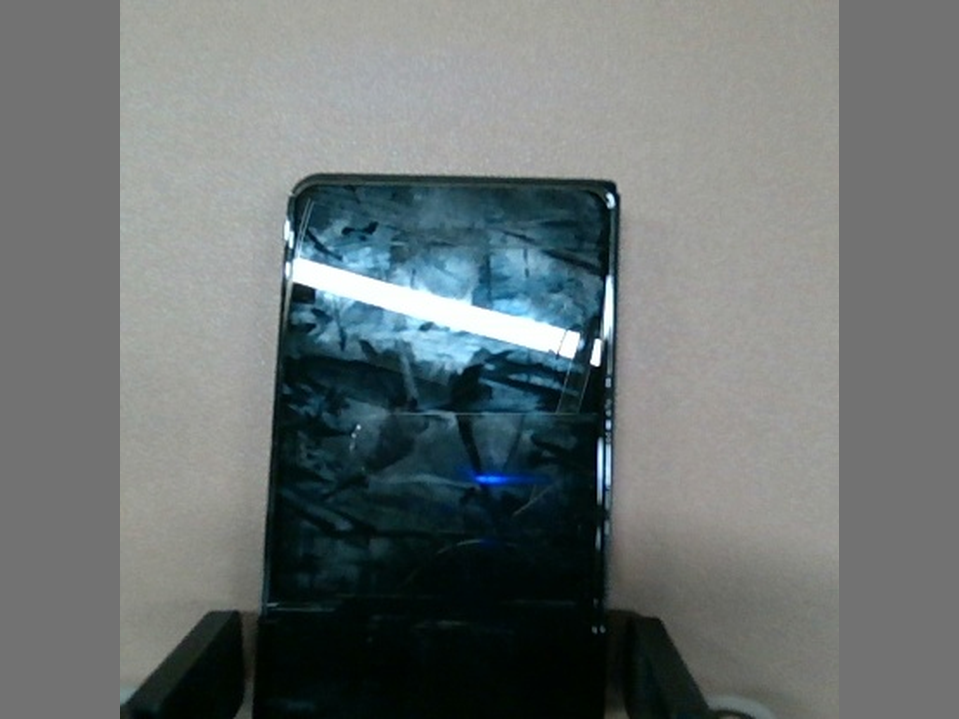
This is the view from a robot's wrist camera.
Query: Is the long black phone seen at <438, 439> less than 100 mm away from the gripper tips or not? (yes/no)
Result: yes
